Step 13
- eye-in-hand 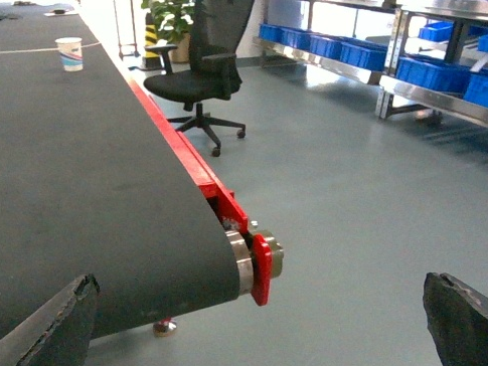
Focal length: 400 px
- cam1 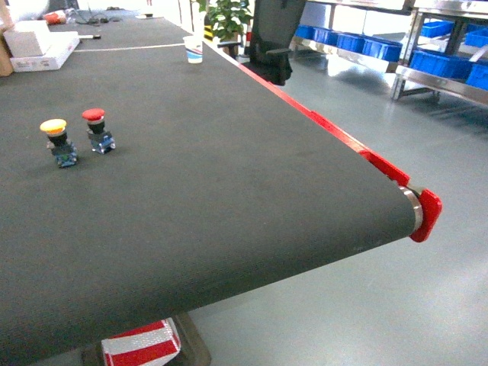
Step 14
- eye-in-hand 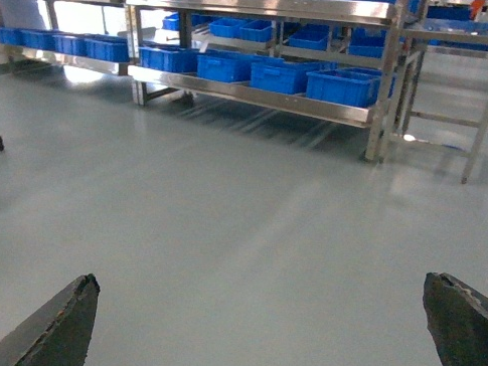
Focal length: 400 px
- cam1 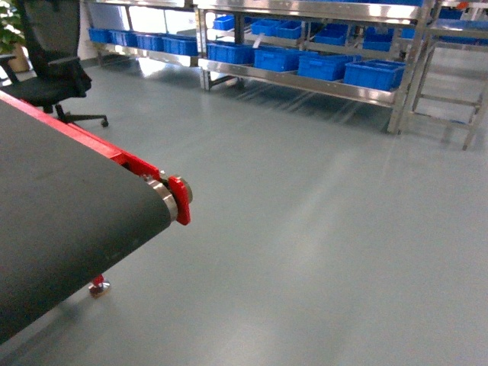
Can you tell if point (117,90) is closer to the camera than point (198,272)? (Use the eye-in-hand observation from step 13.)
nope

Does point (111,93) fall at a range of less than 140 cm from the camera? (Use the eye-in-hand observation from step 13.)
yep

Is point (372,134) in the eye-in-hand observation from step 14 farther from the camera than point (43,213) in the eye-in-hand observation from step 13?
yep

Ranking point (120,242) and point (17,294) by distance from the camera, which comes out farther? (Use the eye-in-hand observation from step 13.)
point (120,242)

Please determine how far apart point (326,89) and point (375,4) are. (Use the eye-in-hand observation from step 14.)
around 50.3 cm

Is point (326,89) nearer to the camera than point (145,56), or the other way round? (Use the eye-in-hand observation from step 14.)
point (326,89)

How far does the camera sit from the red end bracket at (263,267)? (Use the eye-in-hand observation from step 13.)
around 49.3 cm

